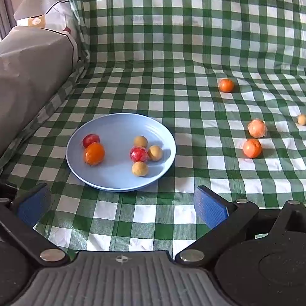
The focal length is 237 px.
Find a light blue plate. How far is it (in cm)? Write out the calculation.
Pixel: (113, 182)
Edges: (65, 152), (175, 152)
Span in the image = 175 − 65 = 110 px
True span ≈ 19.6 cm
Depth = focal length × true span / span in the image = 237 × 19.6 / 110 = 42.2 cm
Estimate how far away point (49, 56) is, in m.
0.55
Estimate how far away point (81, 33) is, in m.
0.68
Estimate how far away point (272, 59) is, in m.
0.61
